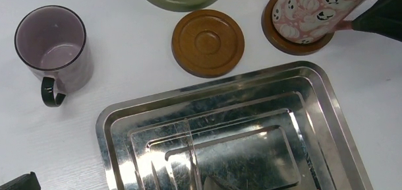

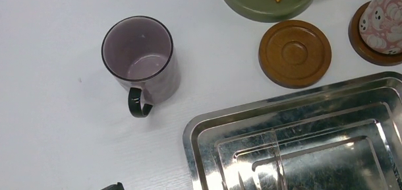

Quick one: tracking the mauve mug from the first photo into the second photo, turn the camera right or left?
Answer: Right.
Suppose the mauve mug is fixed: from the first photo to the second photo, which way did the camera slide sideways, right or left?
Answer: Left.
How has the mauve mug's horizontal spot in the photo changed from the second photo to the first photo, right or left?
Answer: Left.
